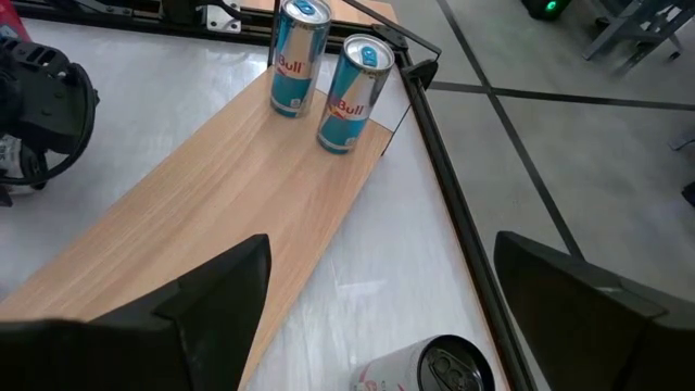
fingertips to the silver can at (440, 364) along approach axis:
81 millimetres
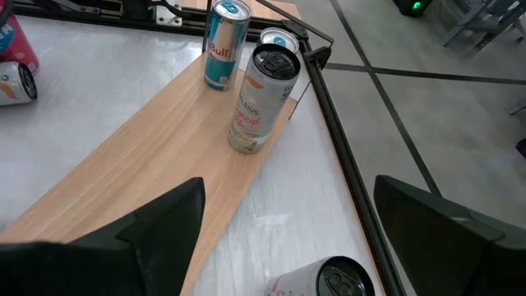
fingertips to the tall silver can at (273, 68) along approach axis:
199 millimetres
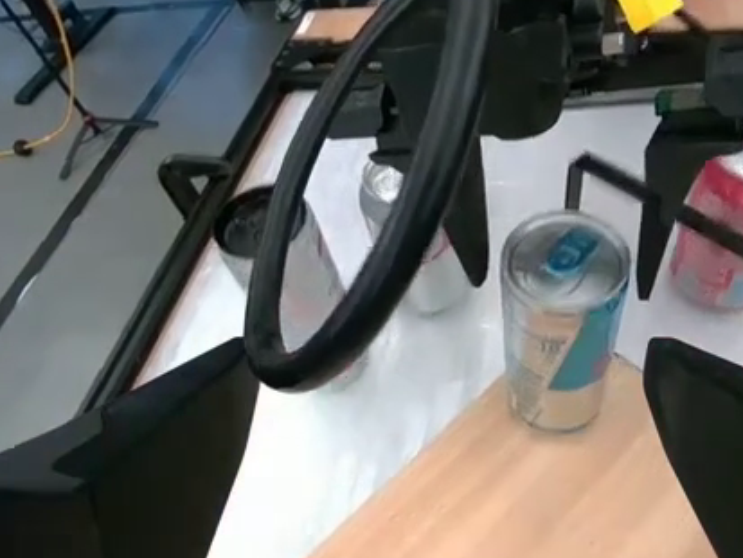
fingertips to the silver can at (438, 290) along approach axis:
294 millimetres
